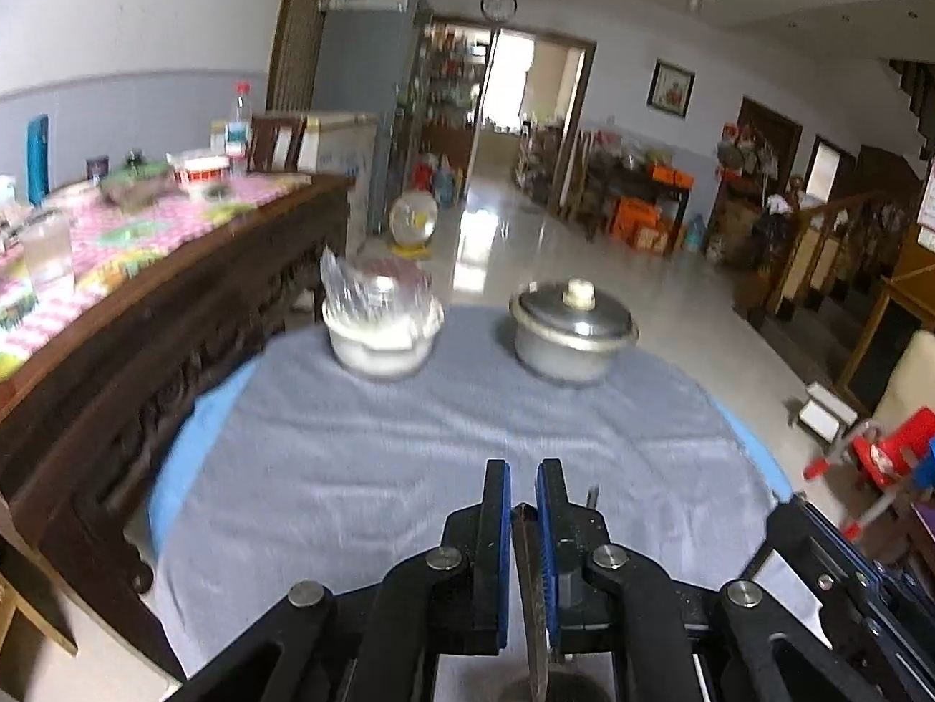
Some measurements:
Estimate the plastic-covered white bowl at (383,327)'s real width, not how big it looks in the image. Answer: About 0.183 m.
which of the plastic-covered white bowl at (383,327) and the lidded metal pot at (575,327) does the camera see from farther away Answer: The lidded metal pot.
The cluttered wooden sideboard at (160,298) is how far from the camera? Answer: About 0.360 m.
